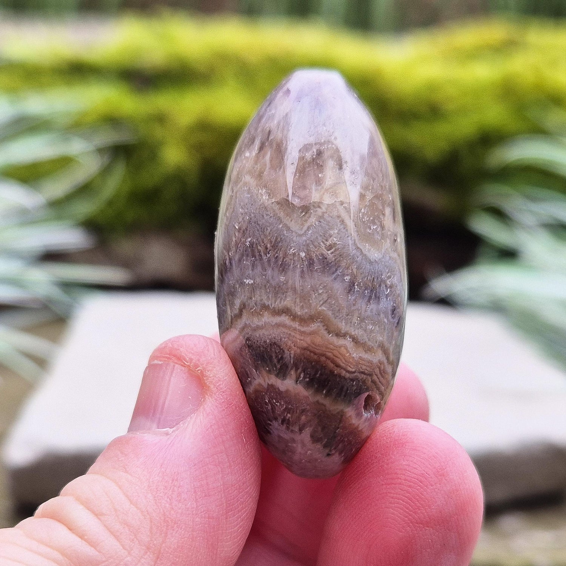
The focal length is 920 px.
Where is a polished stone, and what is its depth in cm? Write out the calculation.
Pixel: (312, 270)
Edges: (309, 69), (314, 477)
Size in the image = sqrt((314 - 309)**2 + (477 - 69)**2) = 408 px
True size ~ 6.2 cm
Depth = focal length * true size / size in the image = 920 * 6.2 / 408 = 14.0 cm
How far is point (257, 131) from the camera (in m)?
0.143
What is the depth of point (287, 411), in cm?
14.1
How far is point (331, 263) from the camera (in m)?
0.137
